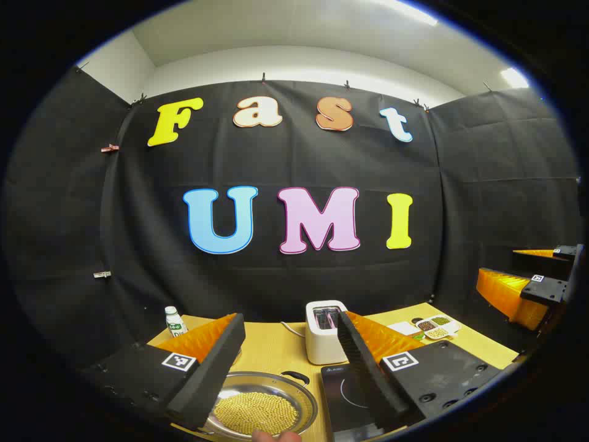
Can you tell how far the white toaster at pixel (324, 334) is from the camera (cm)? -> 40.5 cm
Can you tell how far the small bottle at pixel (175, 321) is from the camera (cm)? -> 43.8 cm
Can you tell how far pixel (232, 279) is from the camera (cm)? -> 79.9 cm
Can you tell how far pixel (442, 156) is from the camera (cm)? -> 88.7 cm
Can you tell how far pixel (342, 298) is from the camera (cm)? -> 82.6 cm
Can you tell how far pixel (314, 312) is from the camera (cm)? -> 53.6 cm
